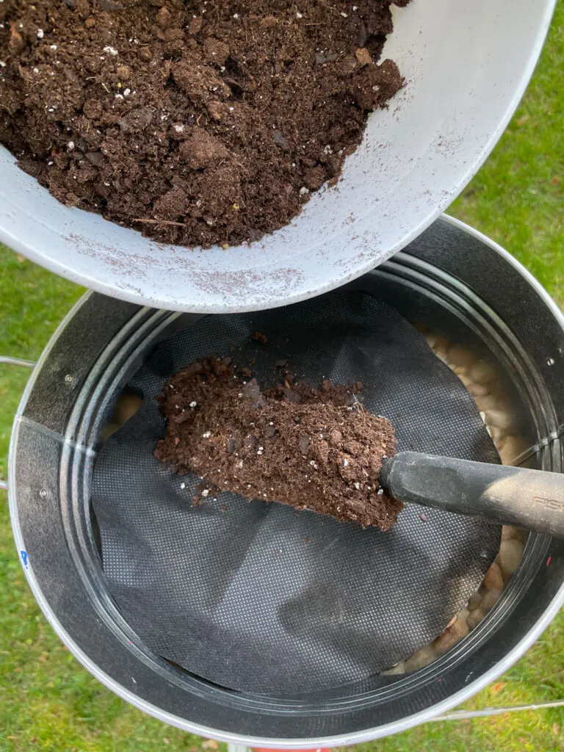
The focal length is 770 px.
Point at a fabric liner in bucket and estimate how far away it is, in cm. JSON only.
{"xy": [279, 553], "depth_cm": 45.2}
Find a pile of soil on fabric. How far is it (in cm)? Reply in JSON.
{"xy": [279, 441], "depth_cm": 41.8}
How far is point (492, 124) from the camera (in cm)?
33.4
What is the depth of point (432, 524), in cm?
45.4
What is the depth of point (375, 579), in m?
0.447
